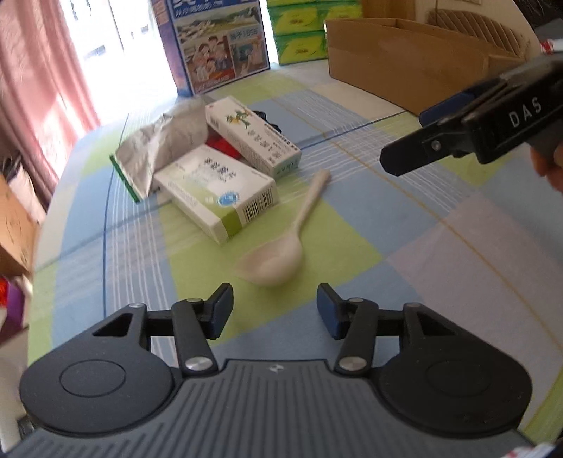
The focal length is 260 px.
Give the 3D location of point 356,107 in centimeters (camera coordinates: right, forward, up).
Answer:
(12.4, 36.3, 17.9)

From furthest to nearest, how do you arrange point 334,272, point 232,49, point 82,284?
point 232,49
point 82,284
point 334,272

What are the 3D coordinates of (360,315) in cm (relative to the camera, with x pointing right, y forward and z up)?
(3.1, 8.9, -3.3)

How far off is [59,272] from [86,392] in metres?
0.268

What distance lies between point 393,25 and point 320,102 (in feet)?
1.061

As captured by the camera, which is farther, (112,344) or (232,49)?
(232,49)

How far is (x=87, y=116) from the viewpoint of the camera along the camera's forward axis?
1.054m

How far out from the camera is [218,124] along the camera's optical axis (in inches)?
11.13

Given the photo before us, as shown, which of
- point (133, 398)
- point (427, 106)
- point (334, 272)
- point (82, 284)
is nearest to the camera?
point (133, 398)

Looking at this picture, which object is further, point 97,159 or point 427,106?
point 97,159

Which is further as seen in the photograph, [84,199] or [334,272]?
[84,199]

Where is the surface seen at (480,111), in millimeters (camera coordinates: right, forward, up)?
(86, 78, 48)

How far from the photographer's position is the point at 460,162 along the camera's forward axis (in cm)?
24.6

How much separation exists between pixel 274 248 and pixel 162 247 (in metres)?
0.106

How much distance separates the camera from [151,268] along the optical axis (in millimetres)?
209

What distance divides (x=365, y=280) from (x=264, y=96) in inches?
15.32

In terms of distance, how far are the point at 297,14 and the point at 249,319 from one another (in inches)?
26.68

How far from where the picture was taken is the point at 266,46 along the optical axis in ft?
1.747

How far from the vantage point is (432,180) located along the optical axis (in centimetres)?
23.1

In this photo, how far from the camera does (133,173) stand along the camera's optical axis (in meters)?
0.271

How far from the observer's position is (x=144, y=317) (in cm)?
8.2

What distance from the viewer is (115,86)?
1.171 metres

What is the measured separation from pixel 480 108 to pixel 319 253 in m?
0.147
